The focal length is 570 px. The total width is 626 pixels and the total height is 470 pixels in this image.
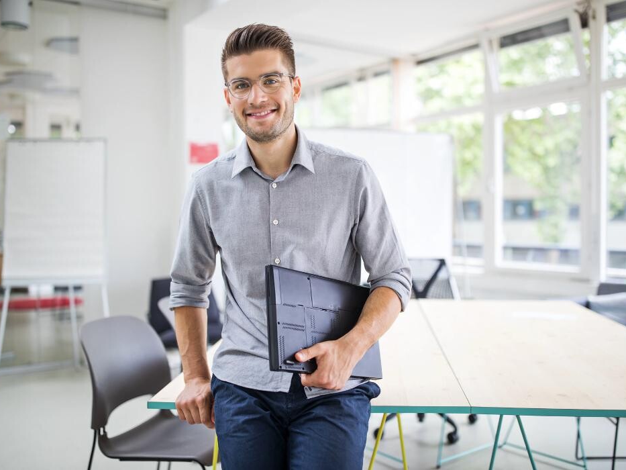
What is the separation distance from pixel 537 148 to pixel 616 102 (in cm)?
89

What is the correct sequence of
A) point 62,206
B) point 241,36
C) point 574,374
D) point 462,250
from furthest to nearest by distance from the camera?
1. point 462,250
2. point 62,206
3. point 574,374
4. point 241,36

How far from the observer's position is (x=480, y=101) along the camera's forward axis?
6367 mm

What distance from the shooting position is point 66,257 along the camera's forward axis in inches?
193

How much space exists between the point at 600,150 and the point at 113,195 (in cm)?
470

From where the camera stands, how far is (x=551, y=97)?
5.66 metres

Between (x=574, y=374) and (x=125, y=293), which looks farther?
(x=125, y=293)

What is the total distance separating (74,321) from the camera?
17.7 feet

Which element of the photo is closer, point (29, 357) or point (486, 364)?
point (486, 364)

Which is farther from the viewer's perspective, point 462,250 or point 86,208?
point 462,250

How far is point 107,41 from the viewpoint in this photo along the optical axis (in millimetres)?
5609

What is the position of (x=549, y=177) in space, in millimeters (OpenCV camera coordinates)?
(2428, -590, 5836)

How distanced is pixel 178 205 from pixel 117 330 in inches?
129

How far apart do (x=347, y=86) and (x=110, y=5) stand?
301 centimetres

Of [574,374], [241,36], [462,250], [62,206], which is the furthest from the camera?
[462,250]

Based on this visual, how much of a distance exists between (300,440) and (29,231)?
4.31 metres

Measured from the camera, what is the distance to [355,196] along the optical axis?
1461 millimetres

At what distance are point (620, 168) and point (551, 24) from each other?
1579 millimetres

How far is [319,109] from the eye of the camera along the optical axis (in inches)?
294

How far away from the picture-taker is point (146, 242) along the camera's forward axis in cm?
583

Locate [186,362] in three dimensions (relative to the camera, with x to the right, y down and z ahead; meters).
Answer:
(-0.34, 0.34, 1.54)

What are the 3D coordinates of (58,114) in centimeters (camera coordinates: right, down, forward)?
(-240, -114, 543)

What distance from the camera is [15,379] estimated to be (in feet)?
16.1
